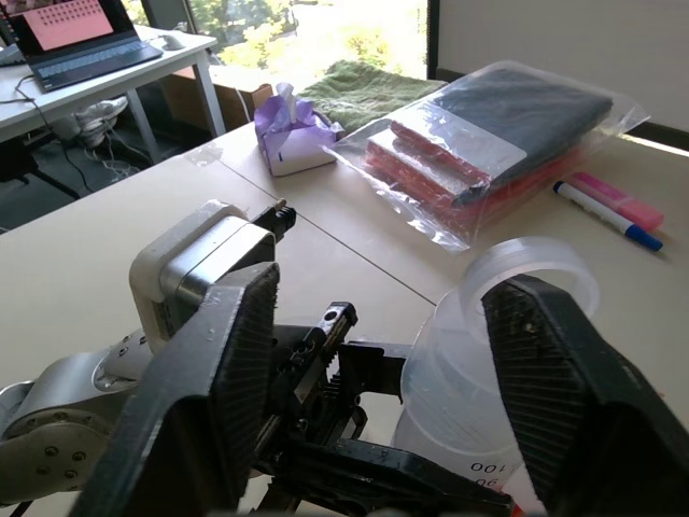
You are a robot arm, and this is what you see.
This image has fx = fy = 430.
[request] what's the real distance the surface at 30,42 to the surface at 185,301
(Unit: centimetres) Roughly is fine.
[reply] About 146 centimetres.
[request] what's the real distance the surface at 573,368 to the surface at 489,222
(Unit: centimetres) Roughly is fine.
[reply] About 38 centimetres.
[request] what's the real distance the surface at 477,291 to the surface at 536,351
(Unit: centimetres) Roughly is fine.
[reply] About 3 centimetres.
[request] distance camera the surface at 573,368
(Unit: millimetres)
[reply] I'd estimate 64 millimetres.
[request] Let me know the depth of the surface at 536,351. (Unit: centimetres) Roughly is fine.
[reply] 7 centimetres.
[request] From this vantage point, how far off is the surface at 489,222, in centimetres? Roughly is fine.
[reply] Estimated at 42 centimetres.
